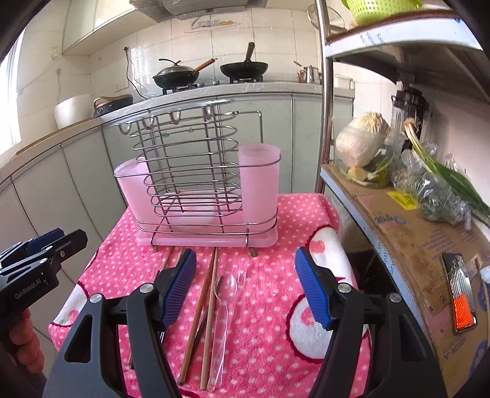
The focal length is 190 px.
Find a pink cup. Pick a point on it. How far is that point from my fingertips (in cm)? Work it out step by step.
Where the fingertips would meet: at (247, 254), depth: about 12.9 cm
Pink cup: at (259, 180), depth: about 25.1 cm
Forward = object depth - fingertip depth = 25.1 - 12.9 = 12.2 cm
Right of the fingertips: about 1.7 cm
Down from the fingertips: about -6.5 cm
Total distance = sqrt(forward^2 + right^2 + down^2) = sqrt(12.2^2 + 1.7^2 + (-6.5)^2) = 13.9 cm
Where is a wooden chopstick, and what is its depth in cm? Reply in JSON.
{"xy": [211, 302], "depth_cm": 23.4}
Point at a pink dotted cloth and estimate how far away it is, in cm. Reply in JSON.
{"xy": [276, 347], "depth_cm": 17.8}
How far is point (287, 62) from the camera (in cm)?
117.9
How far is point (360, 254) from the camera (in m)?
0.569
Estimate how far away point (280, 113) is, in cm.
91.4
